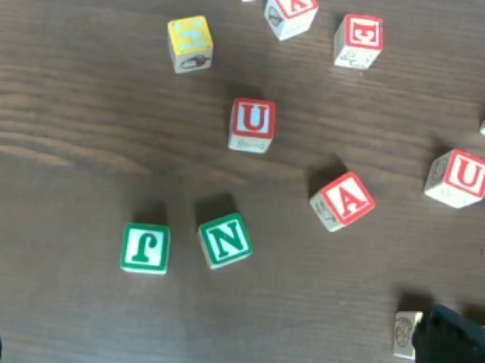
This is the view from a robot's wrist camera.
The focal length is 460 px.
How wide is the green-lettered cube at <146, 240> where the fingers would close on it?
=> Close to 3.0cm.
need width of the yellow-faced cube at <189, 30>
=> Something like 3.3cm.
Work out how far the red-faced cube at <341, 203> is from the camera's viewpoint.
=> Depth: 31.6cm.
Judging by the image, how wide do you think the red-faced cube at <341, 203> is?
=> Looks like 3.9cm.
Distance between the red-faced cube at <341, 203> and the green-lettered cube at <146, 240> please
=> I'd say 13.7cm.
